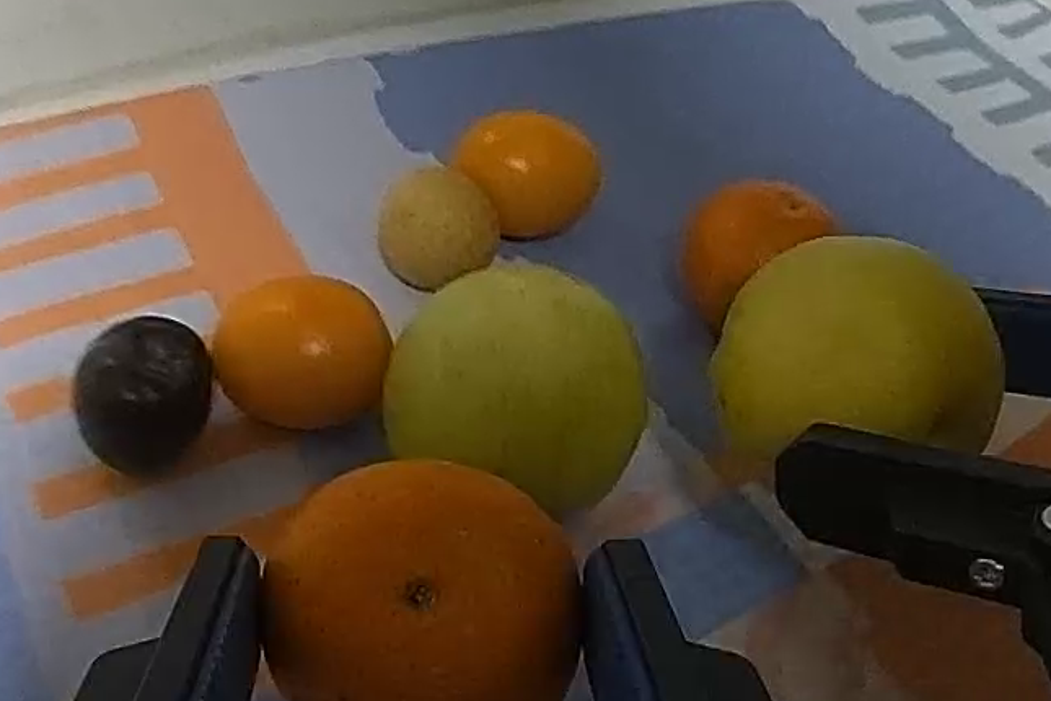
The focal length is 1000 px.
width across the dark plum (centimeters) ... 2.7
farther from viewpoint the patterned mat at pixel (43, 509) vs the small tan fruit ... small tan fruit
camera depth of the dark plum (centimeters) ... 17.9
